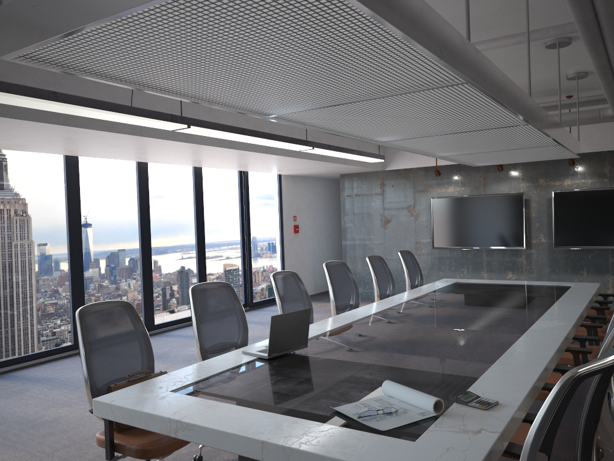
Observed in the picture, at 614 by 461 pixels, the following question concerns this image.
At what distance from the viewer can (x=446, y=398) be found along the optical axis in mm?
2555

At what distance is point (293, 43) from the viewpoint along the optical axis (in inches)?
82.1

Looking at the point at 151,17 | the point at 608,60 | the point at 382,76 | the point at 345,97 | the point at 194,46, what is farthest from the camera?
the point at 608,60

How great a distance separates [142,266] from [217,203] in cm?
194

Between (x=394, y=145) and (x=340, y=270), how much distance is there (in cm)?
150

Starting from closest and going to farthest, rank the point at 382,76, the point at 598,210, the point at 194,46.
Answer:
1. the point at 194,46
2. the point at 382,76
3. the point at 598,210

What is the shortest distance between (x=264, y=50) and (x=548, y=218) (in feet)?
26.0

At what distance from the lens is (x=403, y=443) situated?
2.06 m

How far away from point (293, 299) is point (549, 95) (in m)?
5.59

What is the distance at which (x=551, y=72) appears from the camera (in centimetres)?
665

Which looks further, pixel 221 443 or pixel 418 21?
pixel 221 443

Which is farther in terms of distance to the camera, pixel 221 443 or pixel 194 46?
pixel 221 443

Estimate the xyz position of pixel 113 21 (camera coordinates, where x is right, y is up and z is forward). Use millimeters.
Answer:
(-649, 703, 1794)

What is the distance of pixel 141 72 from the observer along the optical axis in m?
2.40

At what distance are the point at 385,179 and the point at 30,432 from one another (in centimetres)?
766

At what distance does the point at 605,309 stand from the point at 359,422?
4081 mm

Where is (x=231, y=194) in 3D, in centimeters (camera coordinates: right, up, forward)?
(-136, 64, 958)

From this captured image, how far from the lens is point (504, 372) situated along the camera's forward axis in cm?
291

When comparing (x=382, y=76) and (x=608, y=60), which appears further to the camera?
(x=608, y=60)

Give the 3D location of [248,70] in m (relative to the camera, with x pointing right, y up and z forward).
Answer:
(-0.27, 0.73, 2.43)

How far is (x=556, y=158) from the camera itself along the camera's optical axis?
696 cm

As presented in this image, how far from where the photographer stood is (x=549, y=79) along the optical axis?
7.02 m

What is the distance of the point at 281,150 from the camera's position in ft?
24.7
